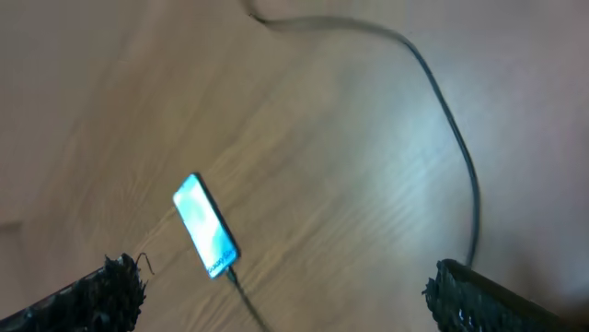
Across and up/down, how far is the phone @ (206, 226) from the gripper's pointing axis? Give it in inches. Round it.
It's 5 in left and 8 in down.
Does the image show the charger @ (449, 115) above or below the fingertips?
In the image, the charger @ (449, 115) is above the fingertips.
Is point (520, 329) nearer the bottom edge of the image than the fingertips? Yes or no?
Yes.
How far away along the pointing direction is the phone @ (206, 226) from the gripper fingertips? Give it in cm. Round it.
32 cm.
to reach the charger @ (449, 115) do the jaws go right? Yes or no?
Yes
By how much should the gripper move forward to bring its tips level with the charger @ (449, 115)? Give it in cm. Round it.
The charger @ (449, 115): 22 cm.
